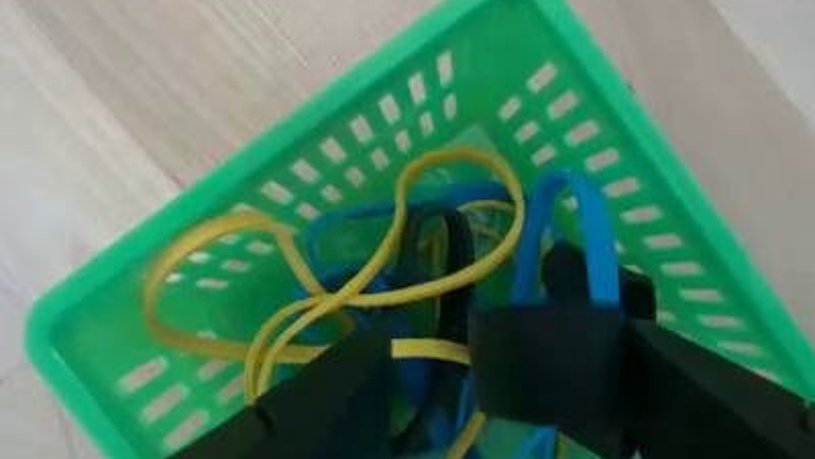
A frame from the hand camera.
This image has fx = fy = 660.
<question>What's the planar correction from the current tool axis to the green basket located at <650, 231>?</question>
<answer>right: 3.1 cm and up: 0.8 cm</answer>
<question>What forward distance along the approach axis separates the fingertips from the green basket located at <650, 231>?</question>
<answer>3.4 cm</answer>
